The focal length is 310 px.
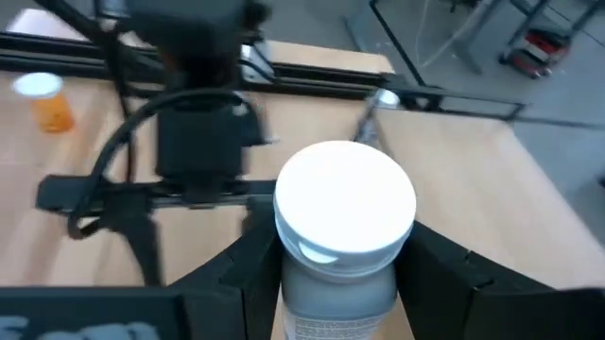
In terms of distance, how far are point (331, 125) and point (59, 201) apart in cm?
42.8

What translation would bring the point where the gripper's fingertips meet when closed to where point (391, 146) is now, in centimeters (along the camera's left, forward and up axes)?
(-8.1, 21.4, 4.5)

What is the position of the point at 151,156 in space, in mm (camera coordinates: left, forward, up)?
(209, 420, 21)

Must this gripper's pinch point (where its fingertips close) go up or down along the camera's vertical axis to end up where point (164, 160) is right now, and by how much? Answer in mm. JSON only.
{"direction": "up", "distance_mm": 24}

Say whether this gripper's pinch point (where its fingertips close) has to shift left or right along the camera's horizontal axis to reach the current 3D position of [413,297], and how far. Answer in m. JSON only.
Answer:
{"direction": "right", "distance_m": 0.019}

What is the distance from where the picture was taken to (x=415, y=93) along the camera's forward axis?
24.44 inches

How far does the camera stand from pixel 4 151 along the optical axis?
1.235 feet

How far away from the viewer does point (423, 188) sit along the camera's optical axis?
0.971ft

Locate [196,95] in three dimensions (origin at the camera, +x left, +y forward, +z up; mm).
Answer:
(58, 163, 40)

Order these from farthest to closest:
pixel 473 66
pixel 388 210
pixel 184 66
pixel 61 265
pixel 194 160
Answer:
1. pixel 473 66
2. pixel 61 265
3. pixel 184 66
4. pixel 194 160
5. pixel 388 210

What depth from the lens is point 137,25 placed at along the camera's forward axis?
15.0 centimetres

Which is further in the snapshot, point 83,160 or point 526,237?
point 83,160

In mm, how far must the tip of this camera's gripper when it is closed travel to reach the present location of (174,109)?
104

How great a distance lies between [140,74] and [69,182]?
0.38 meters

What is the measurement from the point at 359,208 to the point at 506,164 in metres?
0.35

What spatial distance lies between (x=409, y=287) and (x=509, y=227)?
26.4 cm

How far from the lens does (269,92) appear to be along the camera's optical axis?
562 millimetres

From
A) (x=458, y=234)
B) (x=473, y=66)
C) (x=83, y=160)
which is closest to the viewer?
(x=458, y=234)

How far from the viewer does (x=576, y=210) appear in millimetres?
1838

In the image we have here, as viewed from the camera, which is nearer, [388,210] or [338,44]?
[388,210]

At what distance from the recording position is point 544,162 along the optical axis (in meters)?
2.08

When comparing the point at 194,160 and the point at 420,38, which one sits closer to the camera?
the point at 194,160

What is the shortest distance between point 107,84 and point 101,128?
10.0cm

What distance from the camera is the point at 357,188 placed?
0.08 metres

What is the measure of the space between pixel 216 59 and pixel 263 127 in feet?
0.17

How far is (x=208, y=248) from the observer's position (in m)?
0.36

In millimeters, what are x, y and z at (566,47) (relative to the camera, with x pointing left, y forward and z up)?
(-2415, 2804, 1142)
